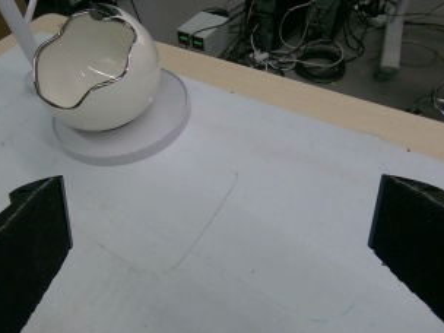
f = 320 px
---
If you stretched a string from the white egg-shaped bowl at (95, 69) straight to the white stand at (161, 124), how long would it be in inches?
4.4 in

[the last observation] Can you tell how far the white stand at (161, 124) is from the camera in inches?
14.0 in

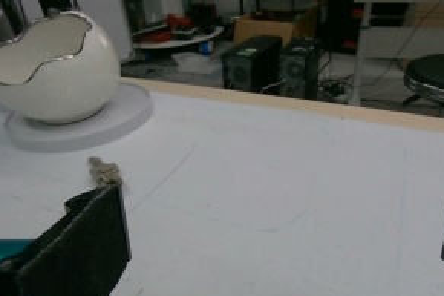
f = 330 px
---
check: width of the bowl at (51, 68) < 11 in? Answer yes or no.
yes

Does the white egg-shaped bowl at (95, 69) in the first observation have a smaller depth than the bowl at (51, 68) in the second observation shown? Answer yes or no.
no

